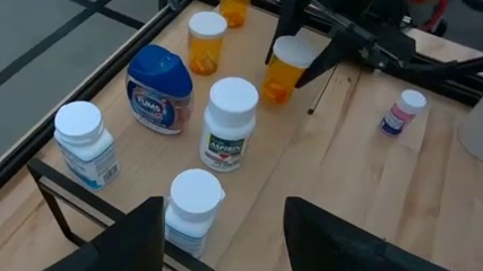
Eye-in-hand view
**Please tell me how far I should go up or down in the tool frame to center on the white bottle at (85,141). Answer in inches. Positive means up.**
-1.6

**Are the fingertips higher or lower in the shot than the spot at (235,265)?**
higher

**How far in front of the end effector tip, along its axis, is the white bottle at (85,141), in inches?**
7.8

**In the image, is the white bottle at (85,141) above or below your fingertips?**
above

